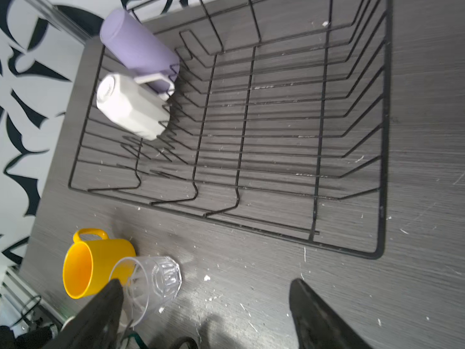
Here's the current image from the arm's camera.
Do you know how far the fingertips are from the yellow mug @ (x=92, y=256) (millimetres)? -> 305
Where do I need to move, side to side and up and down, to be pointing at the lilac tumbler @ (x=132, y=43) (millimetres)? Count right and down as positive. -> -125, -100
Measured only along the gripper's pointing direction, how far away from the fingertips is the lilac tumbler @ (x=132, y=43) (millimetres)? -> 322
